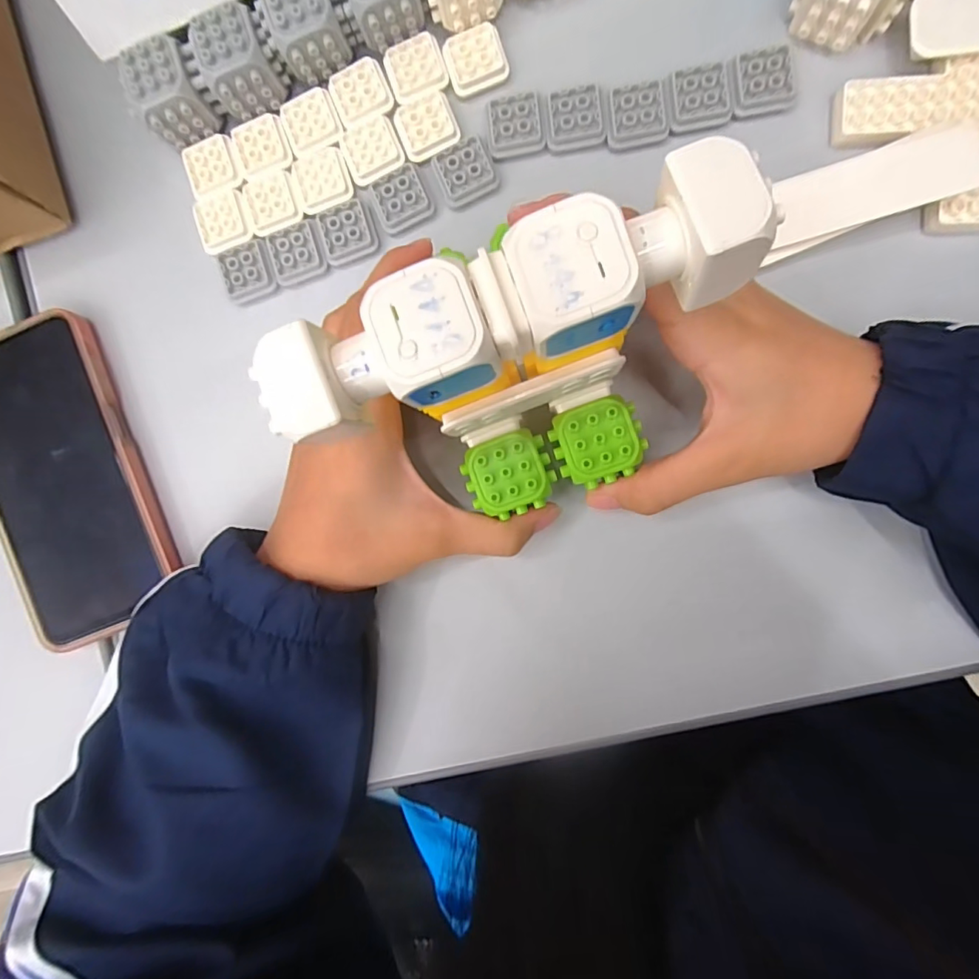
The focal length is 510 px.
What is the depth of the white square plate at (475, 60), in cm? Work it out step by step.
Opposite edges: (465, 30), (487, 90)
True size ≈ 3.1 cm
Size in the image = sqrt((487 - 465)^2 + (90 - 30)^2) = 64 px
Depth = focal length * true size / size in the image = 510 * 3.1 / 64 = 24.7 cm
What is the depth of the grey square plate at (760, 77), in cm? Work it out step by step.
Opposite edges: (764, 48), (764, 115)
True size ≈ 3.0 cm
Size in the image = 115 - 48 = 67 px
Depth = focal length * true size / size in the image = 510 * 3.0 / 67 = 22.8 cm
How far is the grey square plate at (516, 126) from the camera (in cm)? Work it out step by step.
Opposite edges: (509, 95), (519, 157)
True size ≈ 3.0 cm
Size in the image = sqrt((519 - 509)^2 + (157 - 95)^2) = 63 px
Depth = focal length * true size / size in the image = 510 * 3.0 / 63 = 24.3 cm
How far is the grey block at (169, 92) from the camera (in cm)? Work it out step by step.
Opposite edges: (136, 44), (193, 144)
True size ≈ 5.5 cm
Size in the image = sqrt((193 - 136)^2 + (144 - 44)^2) = 115 px
Depth = focal length * true size / size in the image = 510 * 5.5 / 115 = 24.4 cm
